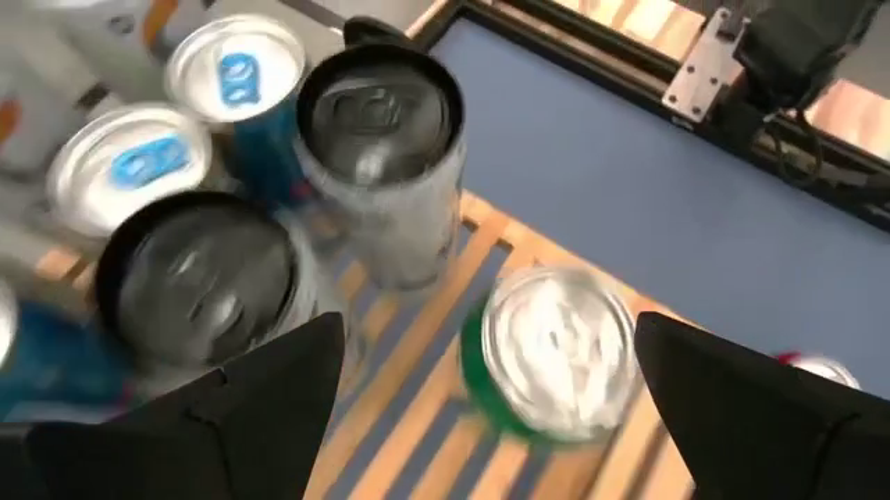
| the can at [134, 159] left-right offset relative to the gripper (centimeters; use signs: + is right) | -11.7 |
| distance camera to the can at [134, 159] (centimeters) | 15.0 |
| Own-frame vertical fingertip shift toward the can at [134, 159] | up |
